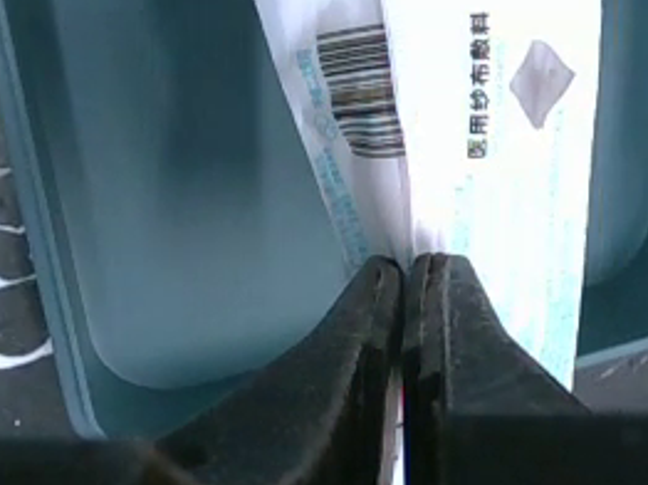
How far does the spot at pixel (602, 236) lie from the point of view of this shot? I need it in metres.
0.253m, roughly.
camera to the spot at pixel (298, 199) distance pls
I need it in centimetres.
I'd say 22.9cm.
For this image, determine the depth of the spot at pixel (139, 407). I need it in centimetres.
It's roughly 23.6cm from the lens.
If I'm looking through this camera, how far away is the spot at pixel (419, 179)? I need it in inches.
Its depth is about 5.7in.
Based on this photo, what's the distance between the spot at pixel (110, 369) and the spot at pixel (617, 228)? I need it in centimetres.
Close to 13.2cm.
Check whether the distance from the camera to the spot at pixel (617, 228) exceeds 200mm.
Yep.
